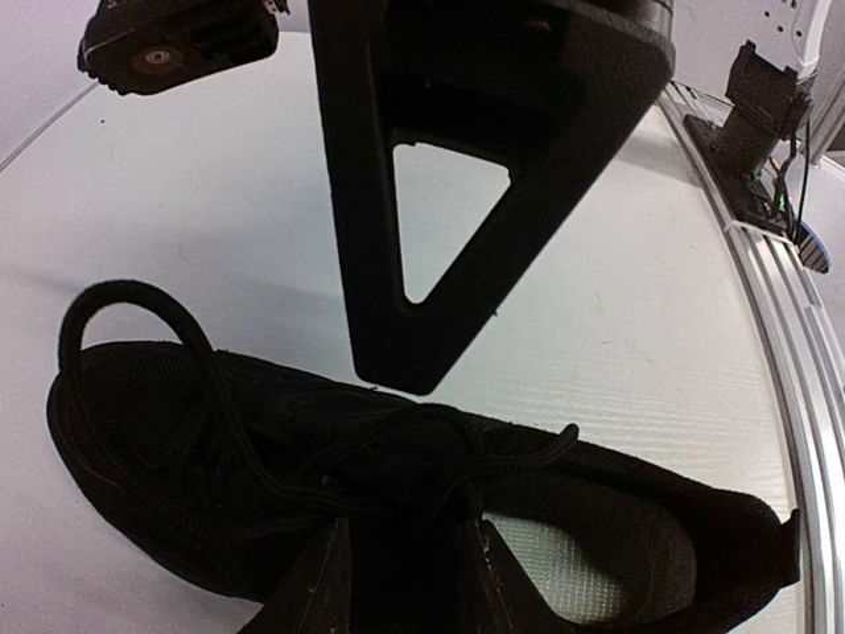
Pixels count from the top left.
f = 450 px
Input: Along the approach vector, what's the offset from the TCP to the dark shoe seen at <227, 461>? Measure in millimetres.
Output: 27 mm
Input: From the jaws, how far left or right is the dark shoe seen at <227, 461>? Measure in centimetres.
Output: Left 5.5 cm
